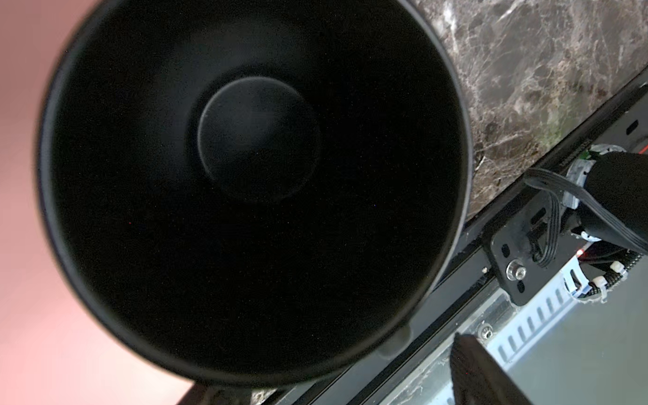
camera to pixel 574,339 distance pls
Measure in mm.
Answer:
275 millimeters
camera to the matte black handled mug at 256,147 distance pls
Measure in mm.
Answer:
150 millimeters
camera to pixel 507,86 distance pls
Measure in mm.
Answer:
197 millimeters
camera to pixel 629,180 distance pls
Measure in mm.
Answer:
186 millimeters
